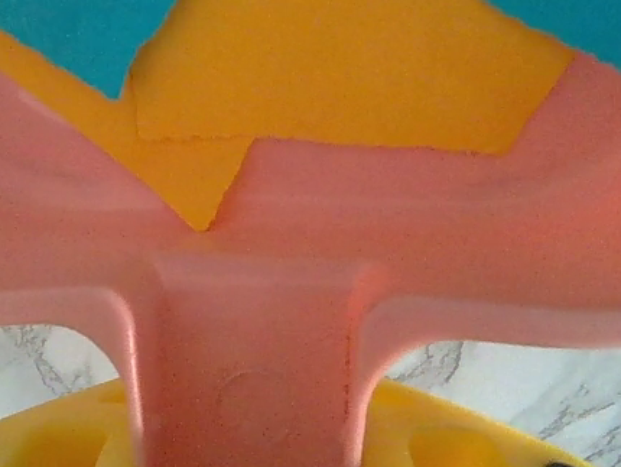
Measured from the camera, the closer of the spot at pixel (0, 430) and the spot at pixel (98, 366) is the spot at pixel (0, 430).
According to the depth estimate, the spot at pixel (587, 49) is 8.1 centimeters from the camera.
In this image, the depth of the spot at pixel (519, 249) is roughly 7.4 centimeters.
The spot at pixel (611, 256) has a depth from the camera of 7.0 centimeters.
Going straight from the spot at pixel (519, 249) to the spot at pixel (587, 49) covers 3.0 centimeters.
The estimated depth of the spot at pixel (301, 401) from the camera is 6.6 centimeters.
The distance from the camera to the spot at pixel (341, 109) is 8.2 centimeters.
